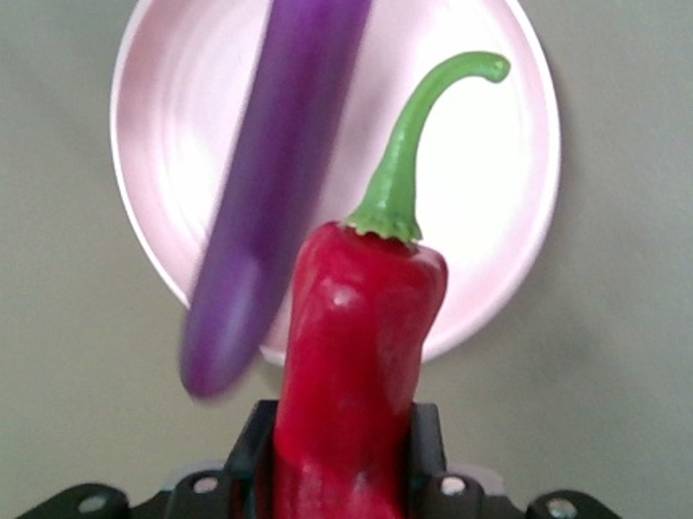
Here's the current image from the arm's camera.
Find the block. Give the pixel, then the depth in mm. no block in view
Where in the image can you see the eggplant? 274,141
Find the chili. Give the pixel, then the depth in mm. 348,397, 130 mm
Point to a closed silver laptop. not found
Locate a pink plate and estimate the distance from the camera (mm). 500,178, 258 mm
